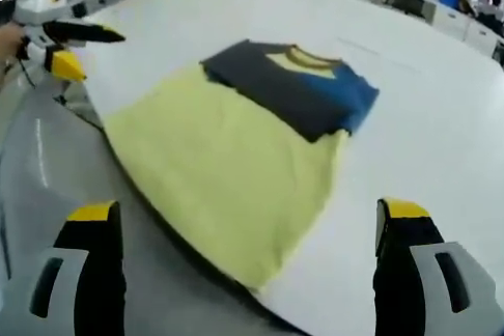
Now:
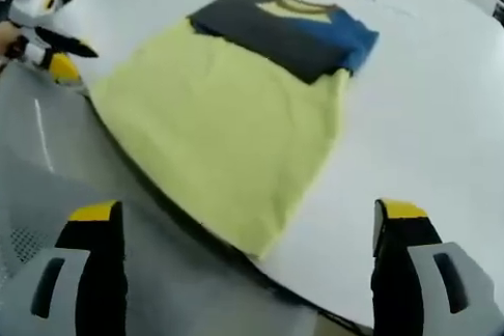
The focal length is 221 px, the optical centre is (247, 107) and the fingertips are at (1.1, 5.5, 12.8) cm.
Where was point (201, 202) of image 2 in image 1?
[206, 240]
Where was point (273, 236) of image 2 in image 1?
[272, 274]
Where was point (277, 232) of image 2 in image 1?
[275, 271]
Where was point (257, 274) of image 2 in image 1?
[254, 305]
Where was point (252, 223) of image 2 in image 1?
[252, 262]
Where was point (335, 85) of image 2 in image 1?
[334, 145]
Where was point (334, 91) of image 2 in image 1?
[333, 151]
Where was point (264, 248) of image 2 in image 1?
[263, 283]
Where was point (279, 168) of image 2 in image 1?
[279, 218]
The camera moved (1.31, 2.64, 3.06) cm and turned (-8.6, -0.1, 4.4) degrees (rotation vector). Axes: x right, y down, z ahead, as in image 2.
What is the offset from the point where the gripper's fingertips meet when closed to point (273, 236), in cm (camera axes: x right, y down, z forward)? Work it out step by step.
Same point in image 1: (272, 274)
Lens distortion: too large to triangulate
Estimated depth ≈ 15.7 cm
Right of the camera ≈ 2.1 cm
Down from the camera ≈ 10.5 cm
Offset = (right, down, depth) − fingertips = (2.1, 10.5, 15.7) − (1.1, 5.5, 12.8) = (1.0, 5.0, 2.9) cm
Between the fingers? no
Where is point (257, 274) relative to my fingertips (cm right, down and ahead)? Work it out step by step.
Same point in image 1: (254, 305)
Lens distortion: too large to triangulate
Estimated depth ≈ 14.3 cm
Right of the camera ≈ 0.8 cm
Down from the camera ≈ 13.7 cm
Offset = (right, down, depth) − fingertips = (0.8, 13.7, 14.3) − (1.1, 5.5, 12.8) = (-0.3, 8.2, 1.5) cm
Between the fingers? no
